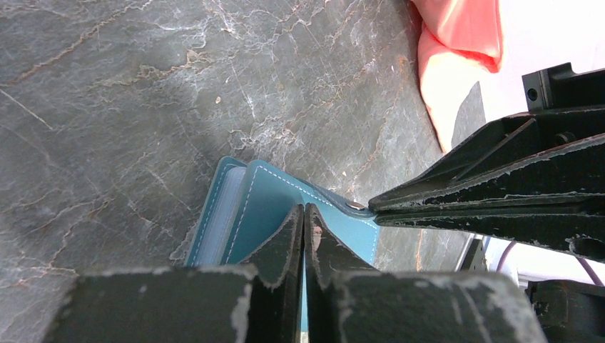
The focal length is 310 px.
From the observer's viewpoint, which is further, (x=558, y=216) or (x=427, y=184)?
(x=427, y=184)

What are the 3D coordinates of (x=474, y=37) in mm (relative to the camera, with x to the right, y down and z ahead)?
(152, -123, 279)

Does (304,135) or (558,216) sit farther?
(304,135)

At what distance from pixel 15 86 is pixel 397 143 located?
10.22 inches

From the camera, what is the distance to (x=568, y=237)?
10.0 centimetres

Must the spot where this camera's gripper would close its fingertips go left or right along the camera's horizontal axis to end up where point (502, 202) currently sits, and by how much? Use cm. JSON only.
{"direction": "right", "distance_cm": 7.3}

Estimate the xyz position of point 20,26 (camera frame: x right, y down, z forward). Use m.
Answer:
(-0.095, -0.048, 0.101)

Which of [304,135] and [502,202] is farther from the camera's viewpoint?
[304,135]

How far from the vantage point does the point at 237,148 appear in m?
0.161

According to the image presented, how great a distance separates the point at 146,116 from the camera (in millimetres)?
129

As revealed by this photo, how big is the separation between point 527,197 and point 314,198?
0.288ft

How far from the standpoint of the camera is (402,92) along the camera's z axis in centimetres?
29.8

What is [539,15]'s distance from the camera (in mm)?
438

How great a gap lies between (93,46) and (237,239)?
0.092m

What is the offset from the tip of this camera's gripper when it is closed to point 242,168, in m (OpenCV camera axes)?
(-0.029, -0.020, 0.000)

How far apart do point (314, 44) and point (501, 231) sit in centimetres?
15.7

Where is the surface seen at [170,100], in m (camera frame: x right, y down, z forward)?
(-0.061, -0.032, 0.136)

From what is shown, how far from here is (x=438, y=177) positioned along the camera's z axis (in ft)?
0.481

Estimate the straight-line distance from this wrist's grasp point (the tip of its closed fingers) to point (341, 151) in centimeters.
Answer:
8.7

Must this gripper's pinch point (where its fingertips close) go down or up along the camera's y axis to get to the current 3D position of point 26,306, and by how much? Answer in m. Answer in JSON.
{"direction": "down", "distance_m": 0.026}

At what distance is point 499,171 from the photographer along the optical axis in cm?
10.9

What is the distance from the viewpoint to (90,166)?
11.4 centimetres

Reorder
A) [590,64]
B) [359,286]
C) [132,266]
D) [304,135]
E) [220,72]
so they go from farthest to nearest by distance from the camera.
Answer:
[590,64], [304,135], [220,72], [132,266], [359,286]

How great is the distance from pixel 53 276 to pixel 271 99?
0.126 metres

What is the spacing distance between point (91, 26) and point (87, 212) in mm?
70

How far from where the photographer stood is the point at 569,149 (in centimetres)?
9.4

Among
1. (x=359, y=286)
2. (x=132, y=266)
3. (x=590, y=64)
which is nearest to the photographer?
(x=359, y=286)
